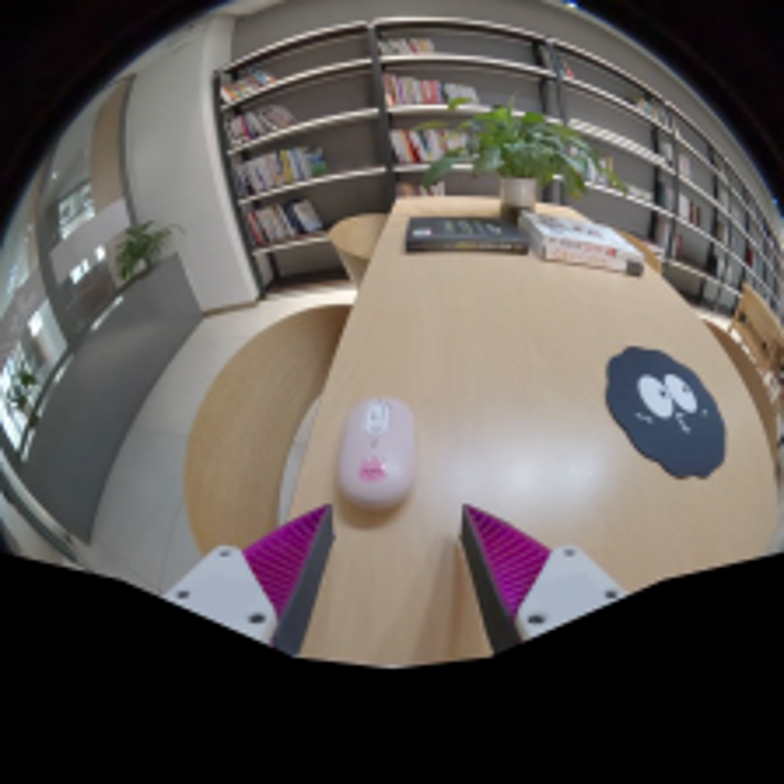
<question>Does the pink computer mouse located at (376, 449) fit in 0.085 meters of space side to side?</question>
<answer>yep</answer>
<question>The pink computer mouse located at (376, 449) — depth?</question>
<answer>around 0.221 meters</answer>
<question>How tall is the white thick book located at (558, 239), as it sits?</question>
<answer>around 0.053 meters</answer>
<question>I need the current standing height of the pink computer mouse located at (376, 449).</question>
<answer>around 0.034 meters</answer>
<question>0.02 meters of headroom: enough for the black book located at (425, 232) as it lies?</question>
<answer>nope</answer>
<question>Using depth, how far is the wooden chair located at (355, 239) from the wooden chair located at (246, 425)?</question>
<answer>around 0.757 meters</answer>
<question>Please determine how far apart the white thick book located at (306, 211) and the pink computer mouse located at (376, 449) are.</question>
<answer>around 2.173 meters</answer>
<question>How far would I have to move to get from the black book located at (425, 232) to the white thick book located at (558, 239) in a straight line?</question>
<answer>around 0.269 meters</answer>
